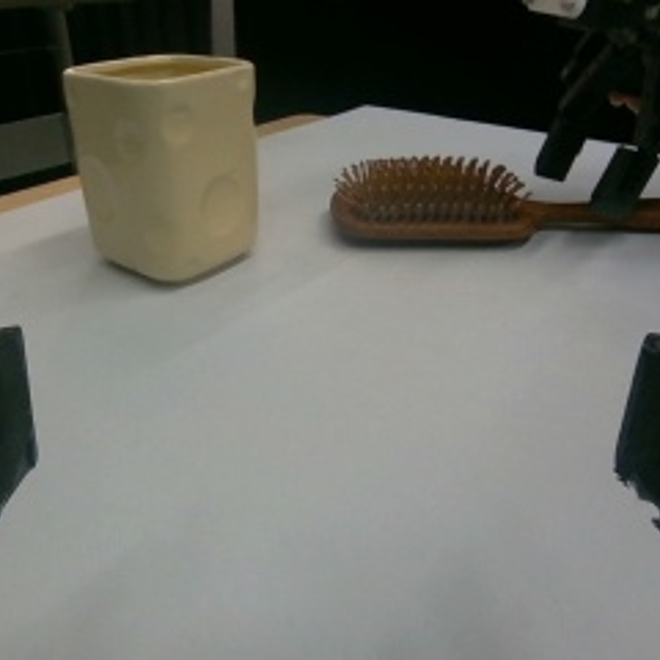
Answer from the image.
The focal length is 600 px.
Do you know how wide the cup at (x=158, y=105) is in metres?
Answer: 0.098 meters
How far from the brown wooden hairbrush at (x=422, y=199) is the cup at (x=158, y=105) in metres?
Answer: 0.176 meters
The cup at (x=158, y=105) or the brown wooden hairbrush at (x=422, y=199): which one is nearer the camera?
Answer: the cup
